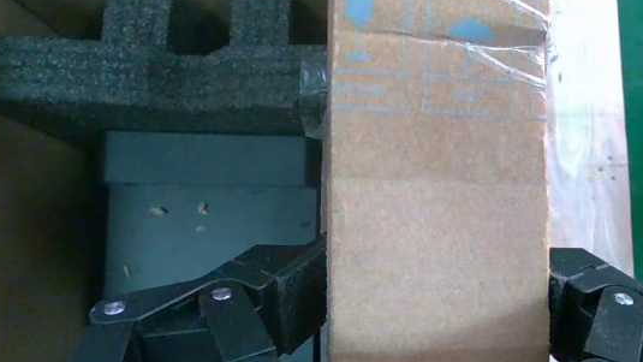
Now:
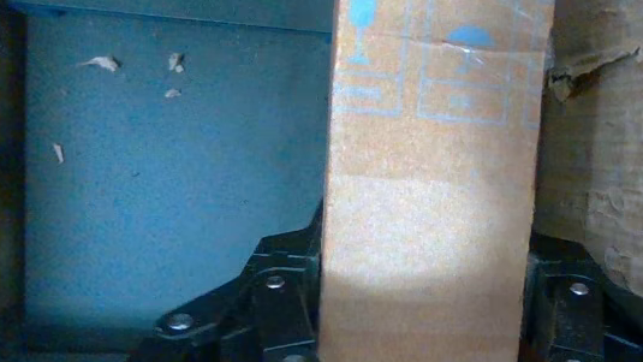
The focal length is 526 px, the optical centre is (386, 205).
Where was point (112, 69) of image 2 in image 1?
[162, 215]
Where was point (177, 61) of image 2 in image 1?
[203, 207]
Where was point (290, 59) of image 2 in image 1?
[278, 202]
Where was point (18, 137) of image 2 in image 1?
[99, 263]
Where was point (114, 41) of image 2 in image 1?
[164, 199]
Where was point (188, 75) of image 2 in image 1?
[211, 216]
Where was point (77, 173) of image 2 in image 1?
[138, 285]
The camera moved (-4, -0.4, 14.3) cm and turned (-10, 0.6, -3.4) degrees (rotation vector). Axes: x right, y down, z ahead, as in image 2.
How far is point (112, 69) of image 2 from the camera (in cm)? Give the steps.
Same point in image 1: (162, 215)
Lens distortion: small
Corrected for the turn = (162, 215) rotated by (10, -0.6, 3.4) degrees = (155, 109)
Disparity in x = 155 - 112 = 43 px
Pixels from centre = 155 - 386 = -231 px
Depth = (focal length × move right - pixels from centre × move ahead) / disparity = (526 × (-4) - (-231) × 14.3) / 43 = (-2104 - (-3303.3)) / 43 = 1199.3 / 43 = 27.9 cm
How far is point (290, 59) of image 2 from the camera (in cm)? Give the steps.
Same point in image 1: (278, 202)
Lens distortion: small
Corrected for the turn = (278, 202) rotated by (10, -0.6, 3.4) degrees = (273, 102)
Disparity in y = 102 - 59 = 43 px
Pixels from centre = 102 - 205 = -103 px
Depth = (focal length × move down - pixels from centre × move ahead) / disparity = (526 × (-0.4) - (-103) × 14.3) / 43 = (-210.4 - (-1472.9)) / 43 = 1262.5 / 43 = 29.4 cm
